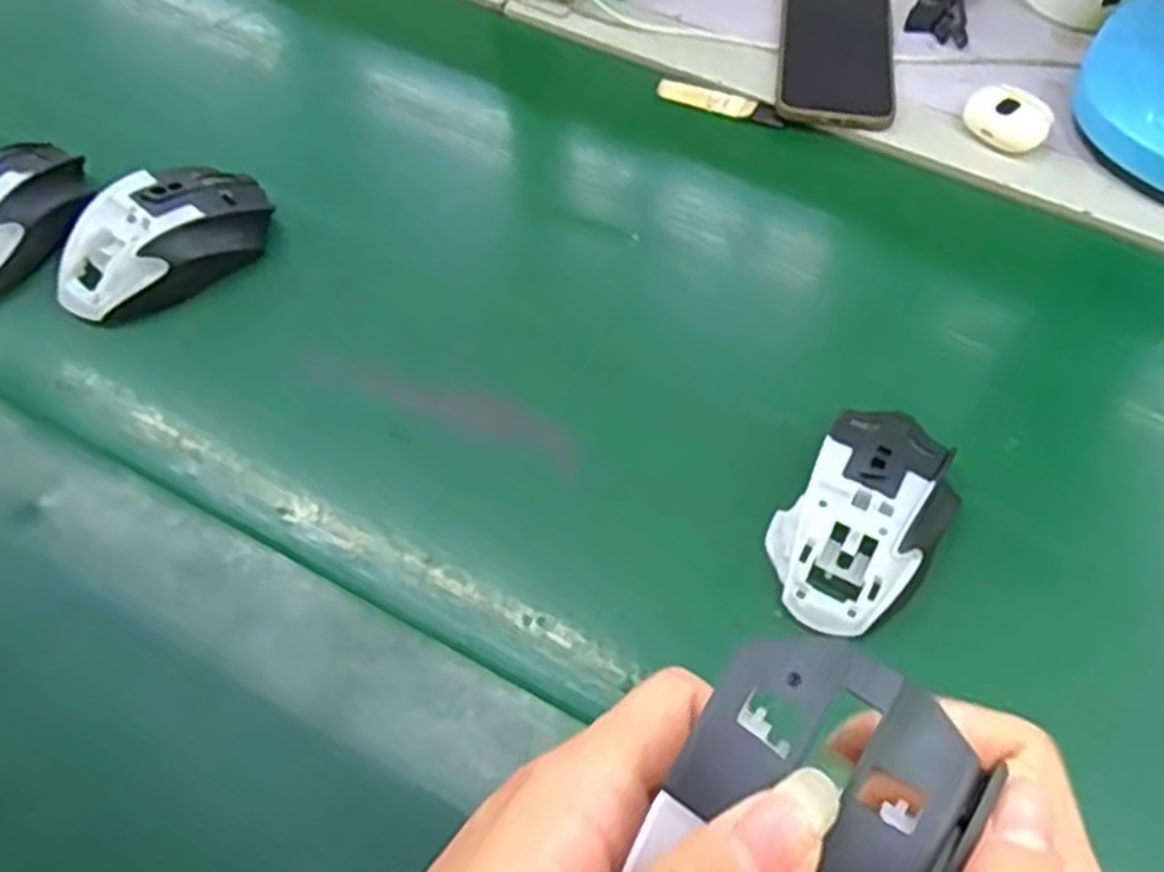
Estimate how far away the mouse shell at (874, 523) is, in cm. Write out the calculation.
Edge pixels: (921, 425), (794, 621)
Actual size ≈ 10.5 cm
Size in pixels = √((921 - 794)² + (621 - 425)²) = 234 px
Focal length ≈ 950 px
Distance = focal length × actual size / size in pixels = 950 × 10.5 / 234 = 42.6 cm
